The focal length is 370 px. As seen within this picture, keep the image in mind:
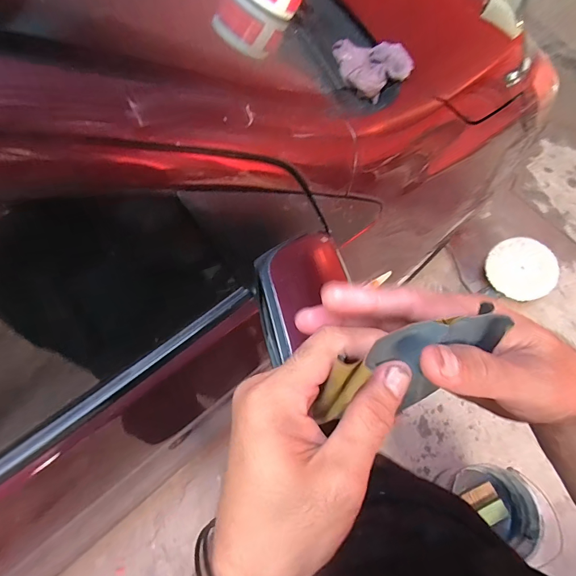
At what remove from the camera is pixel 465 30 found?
109.4 centimetres

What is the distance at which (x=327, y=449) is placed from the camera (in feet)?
0.610

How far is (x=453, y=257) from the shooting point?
161.0 cm

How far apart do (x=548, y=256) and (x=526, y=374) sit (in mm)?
1497

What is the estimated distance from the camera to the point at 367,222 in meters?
0.593

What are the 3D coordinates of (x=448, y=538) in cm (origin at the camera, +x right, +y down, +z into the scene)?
(15.2, 23.8, 35.3)

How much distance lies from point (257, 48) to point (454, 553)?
0.683 meters

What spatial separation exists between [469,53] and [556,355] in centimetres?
118.6

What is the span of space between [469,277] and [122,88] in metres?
1.633

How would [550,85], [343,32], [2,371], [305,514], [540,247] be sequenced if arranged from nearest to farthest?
[305,514] < [343,32] < [550,85] < [2,371] < [540,247]

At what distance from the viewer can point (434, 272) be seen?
1.607m

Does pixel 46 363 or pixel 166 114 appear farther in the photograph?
pixel 46 363

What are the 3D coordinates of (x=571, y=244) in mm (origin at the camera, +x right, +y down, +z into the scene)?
(1300, -199, 1709)

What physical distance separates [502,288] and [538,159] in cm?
83.6

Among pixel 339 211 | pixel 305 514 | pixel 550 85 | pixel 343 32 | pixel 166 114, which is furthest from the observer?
pixel 550 85

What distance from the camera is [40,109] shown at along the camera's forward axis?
23.4 centimetres

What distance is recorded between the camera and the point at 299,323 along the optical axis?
23.2 cm

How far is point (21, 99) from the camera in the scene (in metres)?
0.227

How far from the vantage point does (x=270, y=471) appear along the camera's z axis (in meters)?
0.175

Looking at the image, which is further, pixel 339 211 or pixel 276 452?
pixel 339 211

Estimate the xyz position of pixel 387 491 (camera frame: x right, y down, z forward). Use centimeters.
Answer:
(13.6, 27.9, 51.1)

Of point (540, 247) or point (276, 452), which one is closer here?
point (276, 452)

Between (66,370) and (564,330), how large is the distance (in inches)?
75.53
